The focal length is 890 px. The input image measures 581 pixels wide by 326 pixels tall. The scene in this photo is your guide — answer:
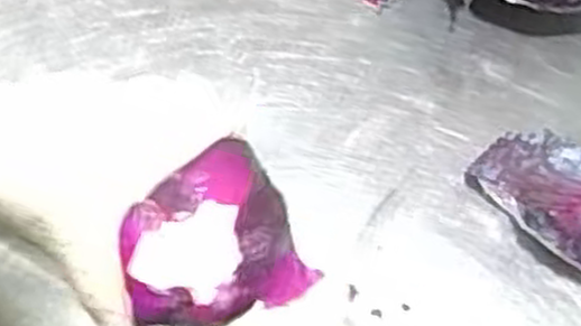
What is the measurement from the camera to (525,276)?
52.5 cm

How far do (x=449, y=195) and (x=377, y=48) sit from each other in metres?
0.105

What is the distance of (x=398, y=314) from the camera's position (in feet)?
1.678

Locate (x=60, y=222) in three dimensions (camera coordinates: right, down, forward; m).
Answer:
(-0.100, 0.026, 0.380)

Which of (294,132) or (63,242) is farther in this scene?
(294,132)

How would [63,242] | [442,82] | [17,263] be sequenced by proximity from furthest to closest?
1. [442,82]
2. [17,263]
3. [63,242]

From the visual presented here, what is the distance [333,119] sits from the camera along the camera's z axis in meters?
0.553

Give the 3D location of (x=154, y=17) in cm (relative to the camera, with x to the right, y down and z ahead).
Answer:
(-8.8, -9.4, 57.0)

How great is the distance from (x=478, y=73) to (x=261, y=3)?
0.144m

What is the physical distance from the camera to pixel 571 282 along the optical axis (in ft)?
1.722

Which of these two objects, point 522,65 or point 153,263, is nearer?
point 153,263

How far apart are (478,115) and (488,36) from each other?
58 mm

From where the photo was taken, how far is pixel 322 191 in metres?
0.536

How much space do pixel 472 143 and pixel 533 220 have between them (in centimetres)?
6.5

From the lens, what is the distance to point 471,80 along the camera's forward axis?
22.40 inches

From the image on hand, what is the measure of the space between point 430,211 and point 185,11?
7.86 inches

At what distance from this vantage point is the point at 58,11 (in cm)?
56.7

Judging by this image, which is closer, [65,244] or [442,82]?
[65,244]

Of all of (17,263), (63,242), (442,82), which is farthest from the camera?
(442,82)

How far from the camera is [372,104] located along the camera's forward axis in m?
0.559

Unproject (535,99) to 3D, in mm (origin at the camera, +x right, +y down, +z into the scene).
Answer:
(150, -40, 566)

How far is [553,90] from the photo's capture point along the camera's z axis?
1.869 feet

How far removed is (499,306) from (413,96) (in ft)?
0.446
